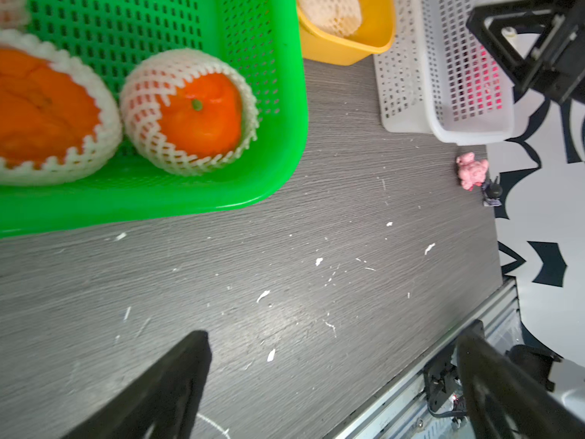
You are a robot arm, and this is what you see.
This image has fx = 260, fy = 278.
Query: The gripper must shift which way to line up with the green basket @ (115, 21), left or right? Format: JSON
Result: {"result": "left"}
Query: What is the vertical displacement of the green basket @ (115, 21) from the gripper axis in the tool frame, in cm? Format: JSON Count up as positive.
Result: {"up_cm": 11.6}
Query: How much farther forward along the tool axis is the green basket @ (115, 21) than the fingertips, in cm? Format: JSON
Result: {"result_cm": 17.9}
